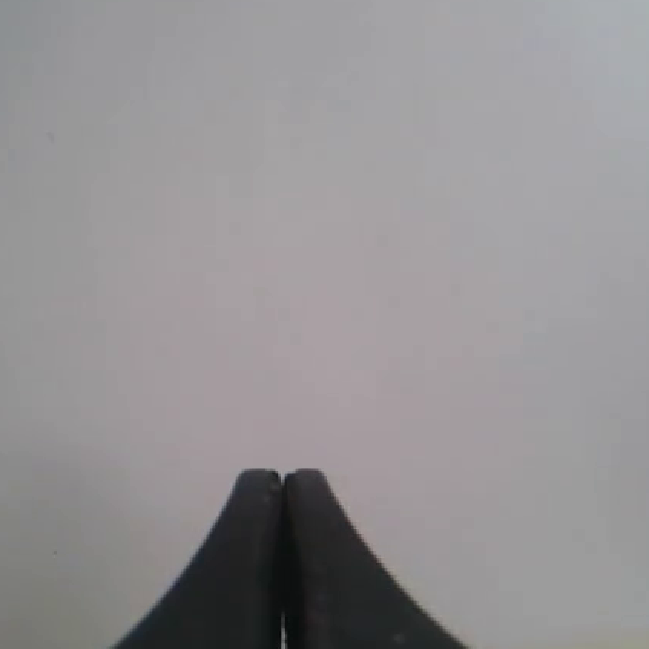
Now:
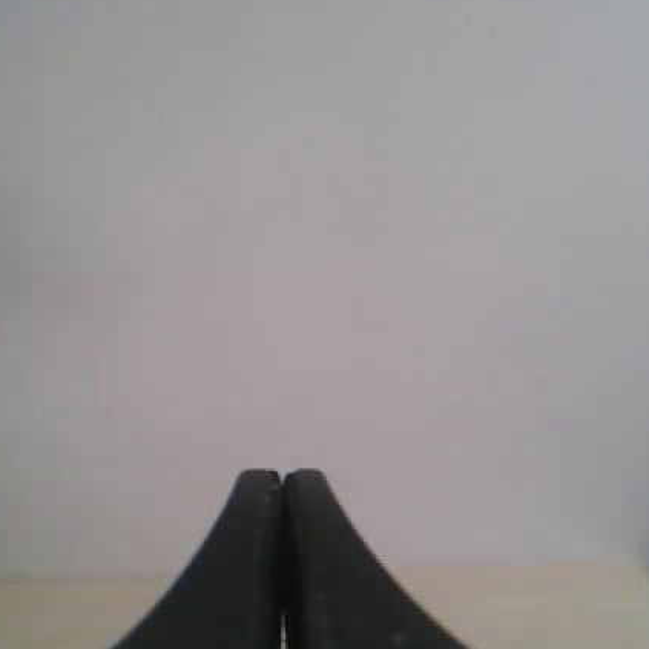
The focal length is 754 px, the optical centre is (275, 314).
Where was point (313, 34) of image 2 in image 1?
[321, 140]
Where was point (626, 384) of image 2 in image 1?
out of view
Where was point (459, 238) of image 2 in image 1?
[491, 290]
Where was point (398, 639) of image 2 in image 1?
on the gripper
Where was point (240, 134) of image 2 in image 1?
[273, 233]
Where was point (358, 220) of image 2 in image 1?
[393, 289]
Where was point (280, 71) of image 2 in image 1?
[298, 175]
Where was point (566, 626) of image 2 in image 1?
out of view
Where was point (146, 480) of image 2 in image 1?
hidden
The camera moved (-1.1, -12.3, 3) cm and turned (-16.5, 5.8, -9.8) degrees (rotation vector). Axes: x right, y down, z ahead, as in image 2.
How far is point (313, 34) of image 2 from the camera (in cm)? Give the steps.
In image 1: (321, 140)
Lens distortion: small
With the camera's turn undone = (321, 140) rotated by (16.5, -5.8, 9.8) degrees = (298, -105)
Disparity in y = -105 - 34 = -139 px
Pixels from centre = -105 - 314 = -419 px
Depth = (focal length * move down - pixels from centre * move ahead) / disparity = (754 * (-12.3) - (-419) * 3) / (-139) = (-9274.2 - (-1257)) / (-139) = -8017.2 / (-139) = 57.7 cm
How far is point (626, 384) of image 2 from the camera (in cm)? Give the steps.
In image 1: out of view, so can't triangulate
Depth ≈ 67.3 cm
